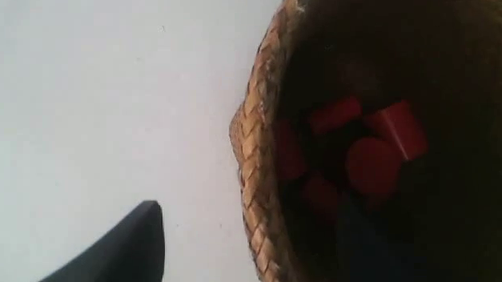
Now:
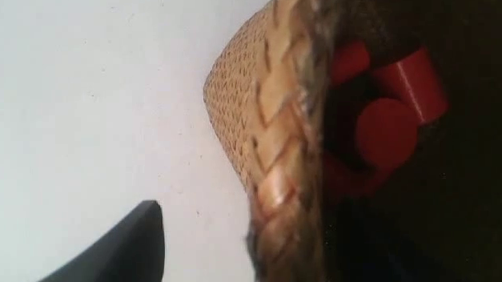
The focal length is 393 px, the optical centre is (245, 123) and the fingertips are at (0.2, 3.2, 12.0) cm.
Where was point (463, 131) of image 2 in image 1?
[441, 168]
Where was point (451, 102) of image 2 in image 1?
[430, 145]
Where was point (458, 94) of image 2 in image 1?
[436, 137]
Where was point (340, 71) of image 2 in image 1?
[338, 118]
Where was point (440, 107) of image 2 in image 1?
[421, 148]
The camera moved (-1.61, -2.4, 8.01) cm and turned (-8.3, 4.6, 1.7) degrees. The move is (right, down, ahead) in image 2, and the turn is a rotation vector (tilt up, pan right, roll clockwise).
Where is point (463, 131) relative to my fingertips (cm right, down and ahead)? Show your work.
Same point in image 1: (441, 168)
Lens distortion: small
Corrected for the turn = (441, 168) rotated by (8.3, -4.6, -1.7) degrees = (403, 105)
Disparity in x = 403 - 463 = -60 px
Pixels from centre = 403 - 245 = 158 px
Depth = (focal length · move right - pixels from centre · move ahead) / disparity = (393 · (-1.61) - 158 · 8.01) / (-60) = (-632.73 - 1265.58) / (-60) = -1898.31 / (-60) = 31.6 cm
Right of the camera ≈ 17.2 cm
Down from the camera ≈ 0.7 cm
Offset = (right, down, depth) - fingertips = (17.2, 0.7, 31.6) - (0.2, 3.2, 12.0) = (17.0, -2.5, 19.6) cm
Between the fingers? no
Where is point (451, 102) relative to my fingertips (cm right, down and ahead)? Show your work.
Same point in image 1: (430, 145)
Lens distortion: small
Corrected for the turn = (430, 145) rotated by (8.3, -4.6, -1.7) degrees = (393, 83)
Disparity in x = 393 - 451 = -58 px
Pixels from centre = 393 - 245 = 148 px
Depth = (focal length · move right - pixels from centre · move ahead) / disparity = (393 · (-1.61) - 148 · 8.01) / (-58) = (-632.73 - 1185.48) / (-58) = -1818.21 / (-58) = 31.3 cm
Right of the camera ≈ 16.2 cm
Down from the camera ≈ -1.6 cm
Offset = (right, down, depth) - fingertips = (16.2, -1.6, 31.3) - (0.2, 3.2, 12.0) = (16.0, -4.8, 19.3) cm
Between the fingers? no
